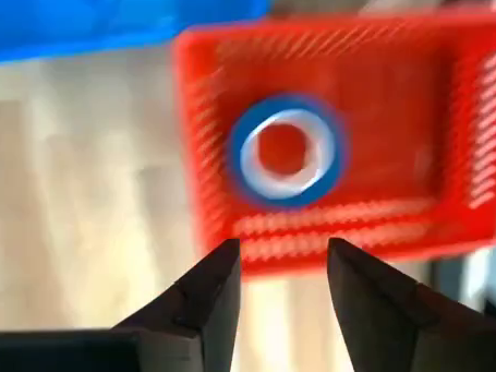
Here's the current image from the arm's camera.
Jaw opening for the blue tape roll at column 286, row 105? A rough figure will do.
6 centimetres
Give me the depth of the blue tape roll at column 286, row 105. A rough figure will do.
17 centimetres
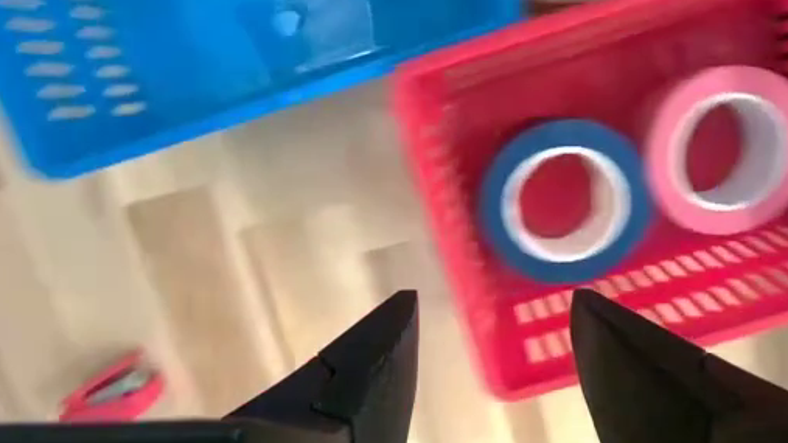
Give me the depth of the pink tape roll at column 726, row 209. A rough figure will do.
18 centimetres
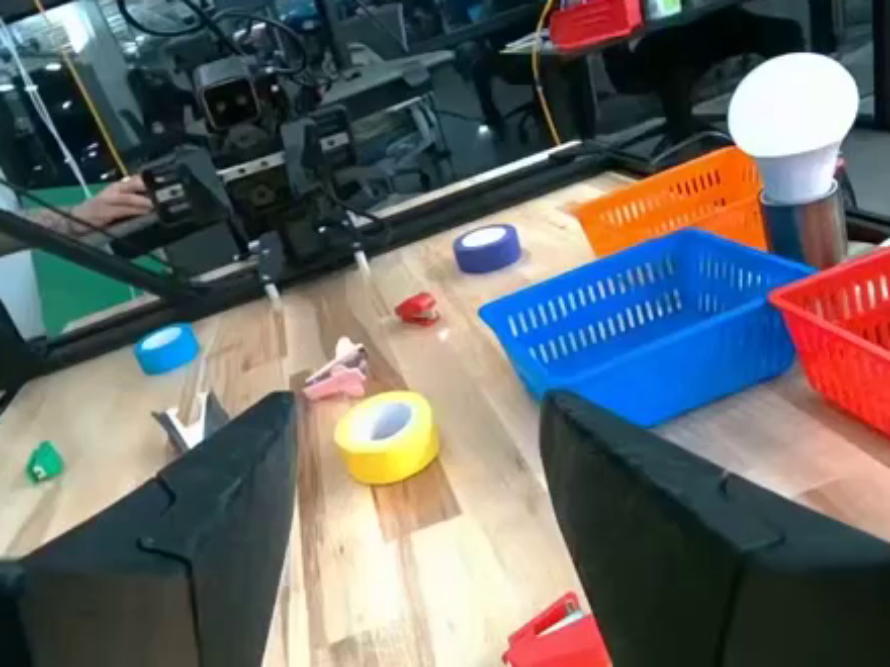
Give me the depth of the blue basket at column 658, row 294. A rough figure will do.
43 centimetres
